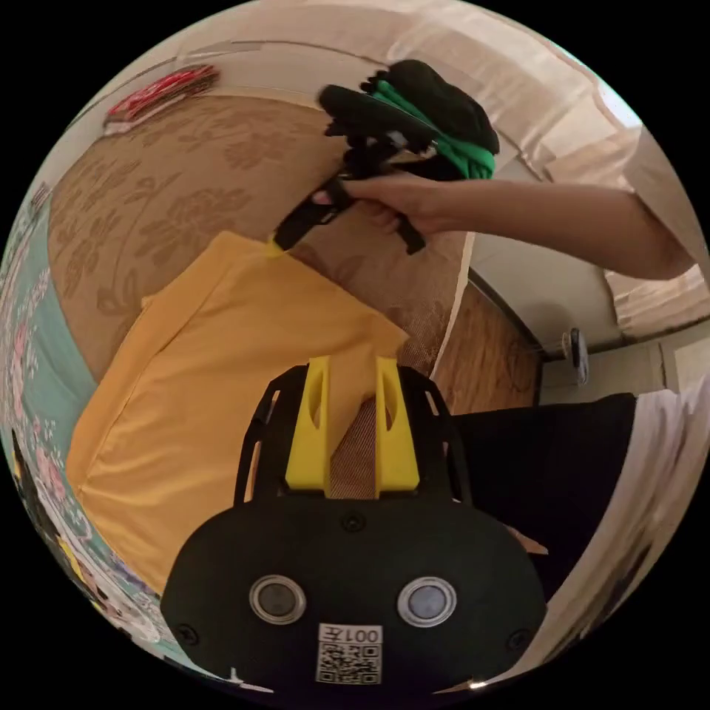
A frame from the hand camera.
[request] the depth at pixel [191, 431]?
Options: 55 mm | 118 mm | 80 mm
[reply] 118 mm
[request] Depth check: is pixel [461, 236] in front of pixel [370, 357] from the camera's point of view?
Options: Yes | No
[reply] No
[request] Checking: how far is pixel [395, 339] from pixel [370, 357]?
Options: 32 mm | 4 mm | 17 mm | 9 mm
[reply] 32 mm
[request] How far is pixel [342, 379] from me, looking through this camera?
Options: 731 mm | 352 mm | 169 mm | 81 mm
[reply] 169 mm
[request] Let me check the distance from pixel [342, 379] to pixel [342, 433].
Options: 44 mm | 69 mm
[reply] 44 mm
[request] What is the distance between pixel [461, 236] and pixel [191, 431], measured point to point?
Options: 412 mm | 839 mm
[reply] 412 mm
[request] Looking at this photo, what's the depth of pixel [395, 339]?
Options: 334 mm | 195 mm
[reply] 195 mm
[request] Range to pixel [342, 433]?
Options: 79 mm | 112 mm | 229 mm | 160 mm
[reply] 160 mm
